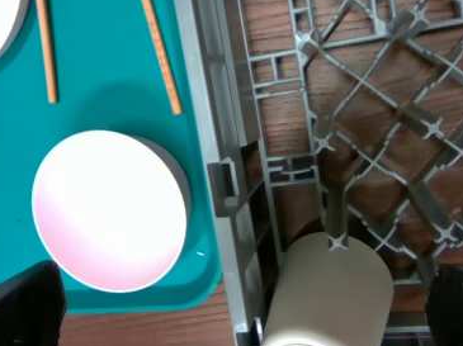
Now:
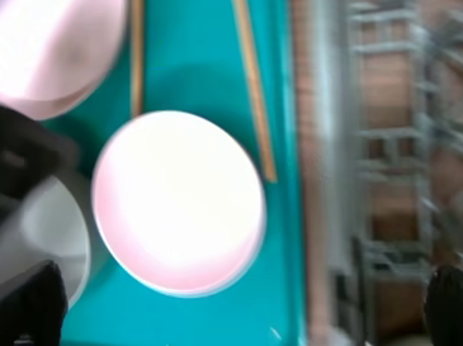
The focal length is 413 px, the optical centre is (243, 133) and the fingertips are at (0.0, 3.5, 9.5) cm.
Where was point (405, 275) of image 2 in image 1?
[301, 182]
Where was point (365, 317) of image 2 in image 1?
[271, 237]
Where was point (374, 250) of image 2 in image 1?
[272, 164]
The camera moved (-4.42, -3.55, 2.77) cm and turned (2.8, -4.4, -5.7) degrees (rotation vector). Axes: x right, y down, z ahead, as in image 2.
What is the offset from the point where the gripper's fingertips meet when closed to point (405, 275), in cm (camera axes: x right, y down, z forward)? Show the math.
In image 1: (301, 182)
Lens distortion: small
With the camera's turn undone = (301, 182) rotated by (-2.8, 4.4, 5.7) degrees = (328, 211)
Parallax in x = 328 - 405 = -77 px
Pixels from centre = 328 - 243 = 85 px
Depth = (focal length · move right - pixels from centre · move ahead) / parallax = (413 · (-4.42) - 85 · 2.77) / (-77) = (-1825.46 - 235.45) / (-77) = -2060.91 / (-77) = 26.8 cm
Right of the camera = (x - centre x) · depth / focal length = (405 - 243) · 26.8 / 413 = 10.5 cm
Down from the camera = (y - centre y) · depth / focal length = (275 - 133) · 26.8 / 413 = 9.2 cm
From the fingertips = (right, down, depth) - fingertips = (10.5, 9.2, 26.8) - (0.0, 3.5, 9.5) = (10.5, 5.7, 17.3) cm
Between the fingers? no
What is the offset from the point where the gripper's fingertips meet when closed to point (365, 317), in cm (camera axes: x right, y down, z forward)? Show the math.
In image 1: (271, 237)
Lens distortion: small
With the camera's turn undone = (271, 237) rotated by (-2.8, 4.4, 5.7) degrees = (292, 263)
Parallax in x = 292 - 365 = -73 px
Pixels from centre = 292 - 243 = 49 px
Depth = (focal length · move right - pixels from centre · move ahead) / parallax = (413 · (-4.42) - 49 · 2.77) / (-73) = (-1825.46 - 135.73) / (-73) = -1961.19 / (-73) = 26.9 cm
Right of the camera = (x - centre x) · depth / focal length = (365 - 243) · 26.9 / 413 = 7.9 cm
Down from the camera = (y - centre y) · depth / focal length = (317 - 133) · 26.9 / 413 = 12.0 cm
From the fingertips = (right, down, depth) - fingertips = (7.9, 12.0, 26.9) - (0.0, 3.5, 9.5) = (7.9, 8.5, 17.4) cm
Between the fingers? no
